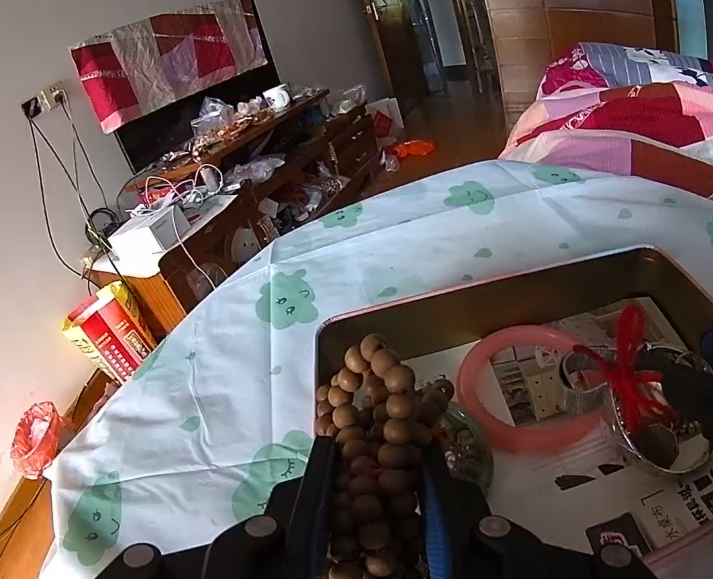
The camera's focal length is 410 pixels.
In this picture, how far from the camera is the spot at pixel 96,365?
~115 centimeters
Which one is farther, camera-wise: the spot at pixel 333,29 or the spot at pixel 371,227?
the spot at pixel 333,29
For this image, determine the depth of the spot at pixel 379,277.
~30 centimeters
